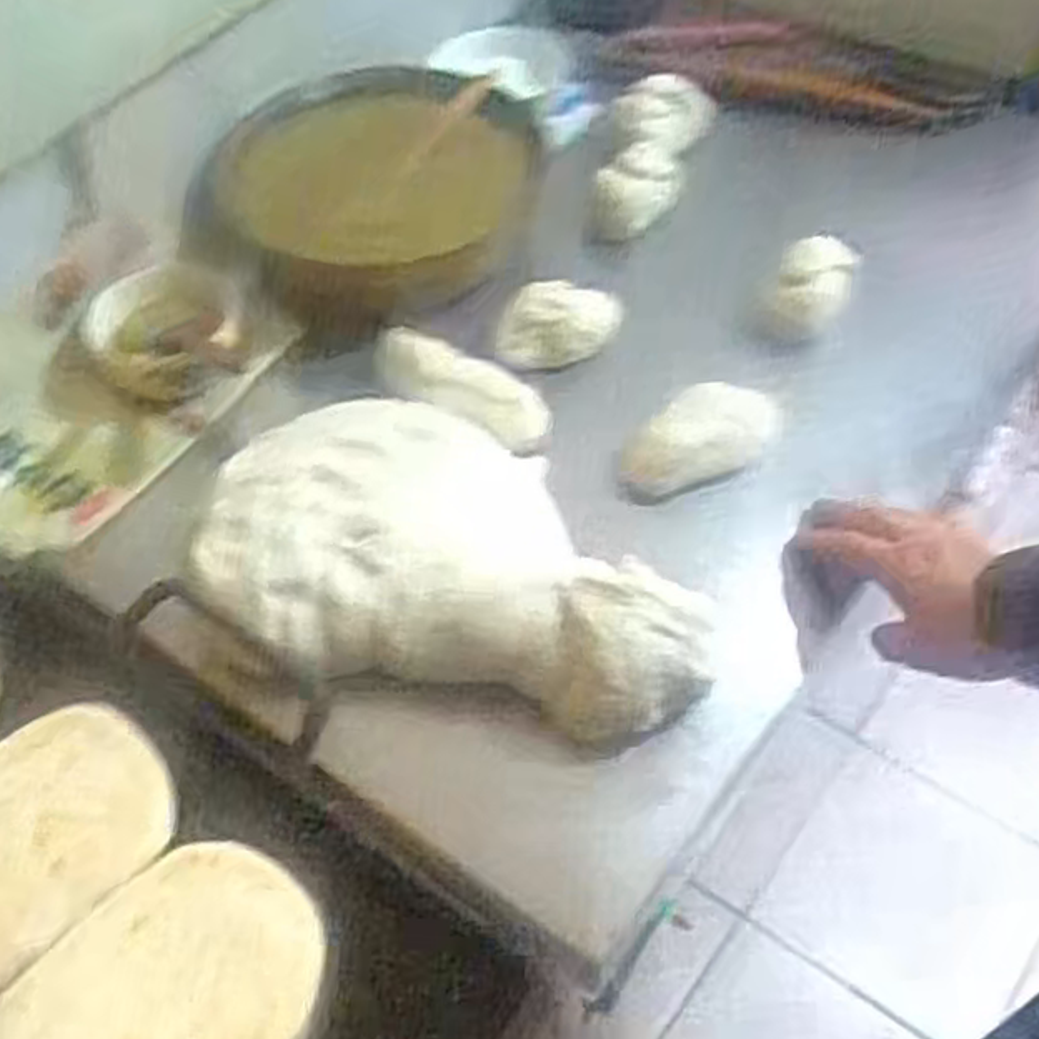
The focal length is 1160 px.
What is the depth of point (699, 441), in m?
0.782
